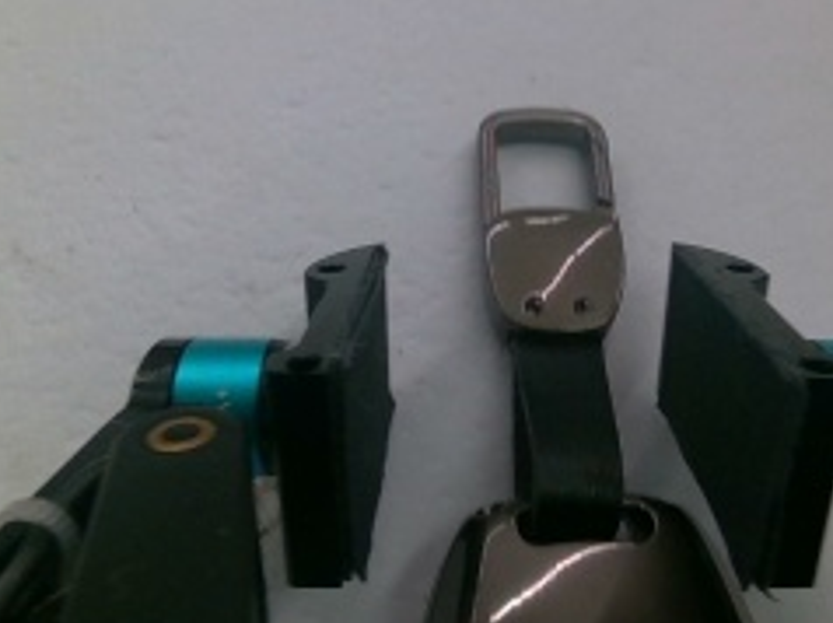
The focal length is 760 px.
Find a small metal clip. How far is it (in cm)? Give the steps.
Position in the image: (558, 260)
Edges: (488, 225), (614, 216)
Size in pixels = √((614 − 488)² + (225 − 216)²) = 126 px
True size ≈ 2.0 cm
Depth = focal length × true size ÷ size in pixels = 760 × 2.0 ÷ 126 = 12.1 cm
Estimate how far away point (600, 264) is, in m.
0.113
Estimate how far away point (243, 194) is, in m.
0.125
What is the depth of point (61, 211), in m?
0.122
